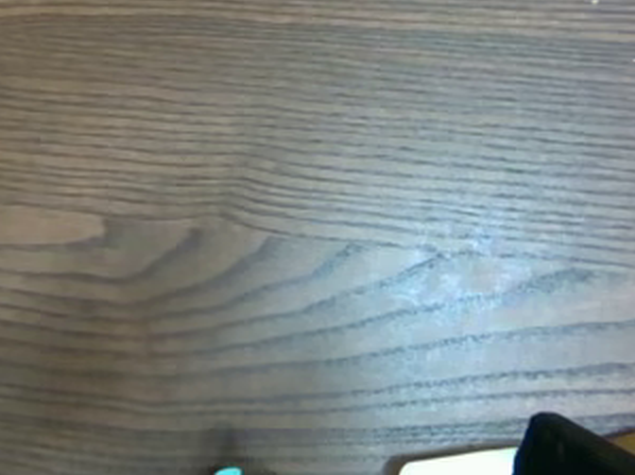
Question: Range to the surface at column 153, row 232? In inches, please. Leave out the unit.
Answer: 10.7

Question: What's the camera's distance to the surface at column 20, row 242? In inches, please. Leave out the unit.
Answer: 10.5

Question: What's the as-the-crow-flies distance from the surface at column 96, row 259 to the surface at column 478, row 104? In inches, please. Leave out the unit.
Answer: 6.5

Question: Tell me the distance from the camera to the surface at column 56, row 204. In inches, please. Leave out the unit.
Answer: 10.6

